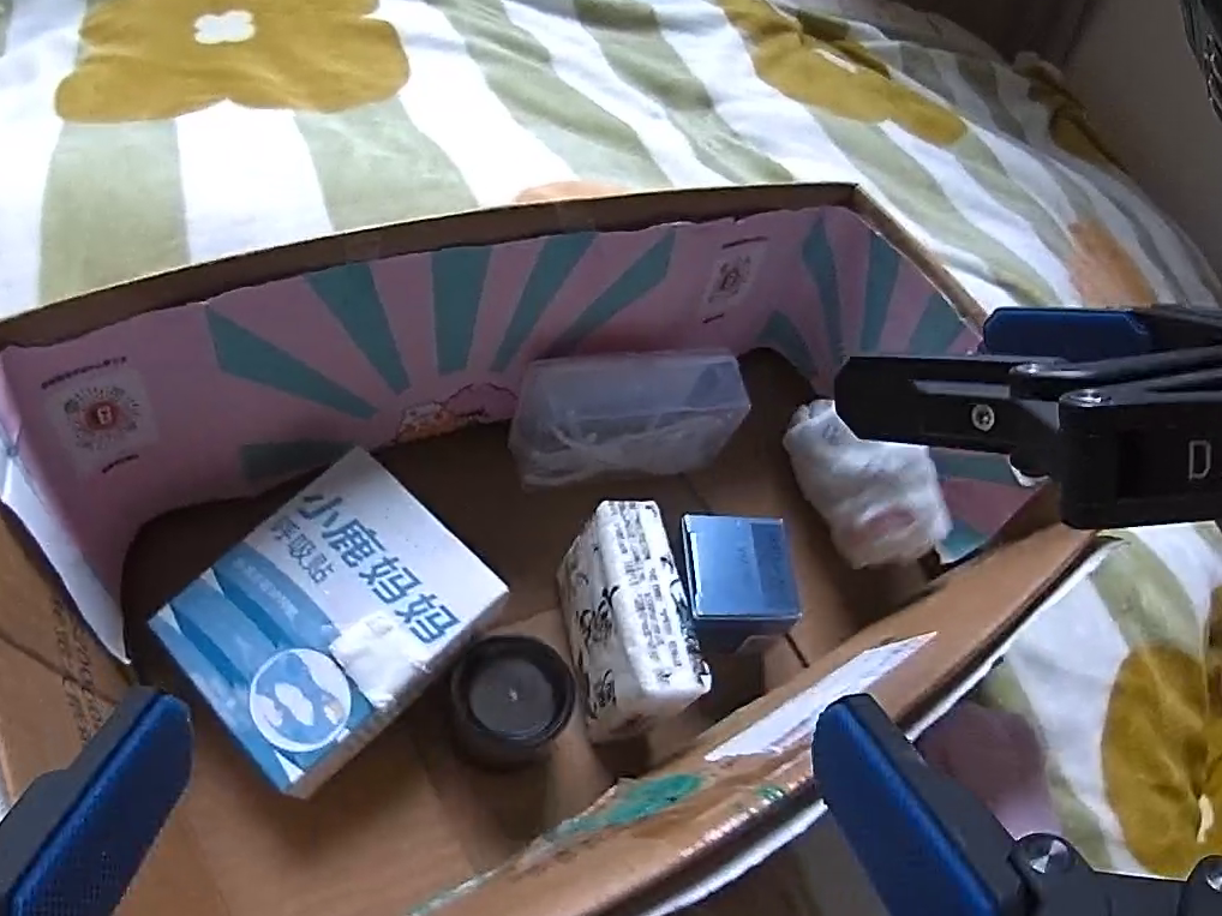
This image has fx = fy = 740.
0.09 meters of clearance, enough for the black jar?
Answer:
Yes.
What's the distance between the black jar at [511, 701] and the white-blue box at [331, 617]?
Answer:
0.056 meters.
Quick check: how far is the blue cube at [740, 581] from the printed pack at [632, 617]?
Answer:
0.046 meters.
